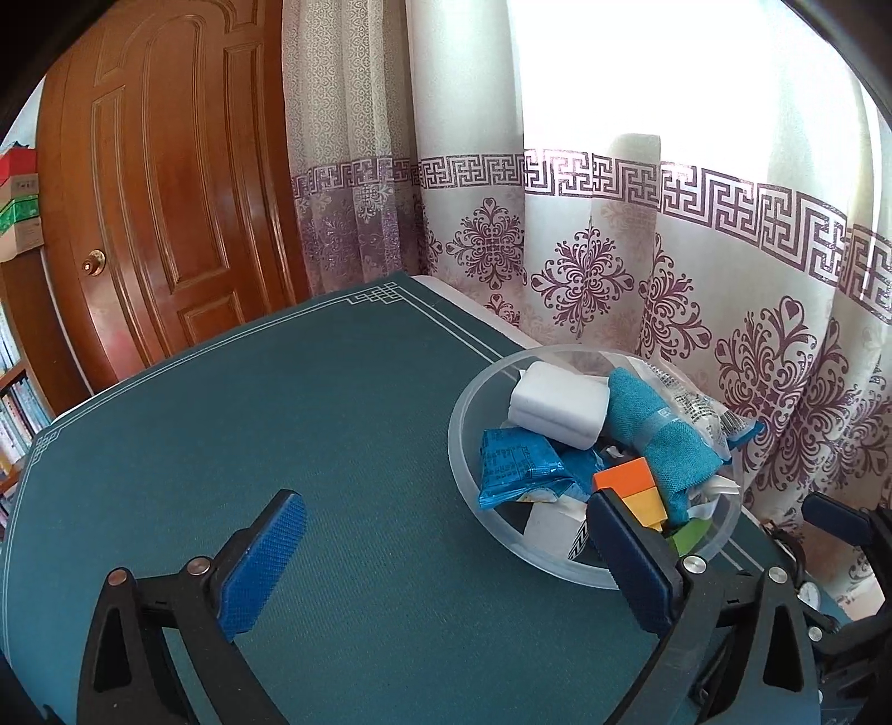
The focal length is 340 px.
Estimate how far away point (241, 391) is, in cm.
32.8
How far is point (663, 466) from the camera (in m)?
0.156
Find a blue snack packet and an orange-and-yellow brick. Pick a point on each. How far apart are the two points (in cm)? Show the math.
Blue snack packet: pixel (522, 467), depth ≈ 17.1 cm
Orange-and-yellow brick: pixel (630, 479), depth ≈ 16.0 cm
Offset across the image ≈ 5.9 cm
Depth offset = 17.1 − 16.0 = 1.1 cm
Total distance = √(offset across the image² + depth offset²) = √(5.9² + 1.1²) = 6.0 cm
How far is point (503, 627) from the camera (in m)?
0.155
